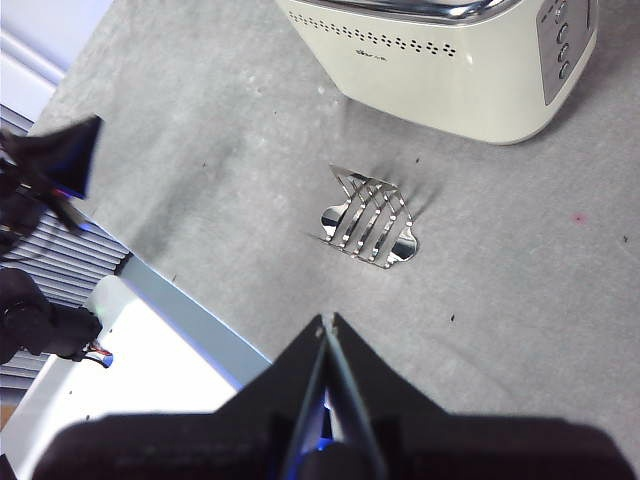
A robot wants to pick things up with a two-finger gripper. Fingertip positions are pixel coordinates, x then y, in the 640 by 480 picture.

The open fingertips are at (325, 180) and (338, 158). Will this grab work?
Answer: No

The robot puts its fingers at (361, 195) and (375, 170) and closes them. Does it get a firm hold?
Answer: Yes

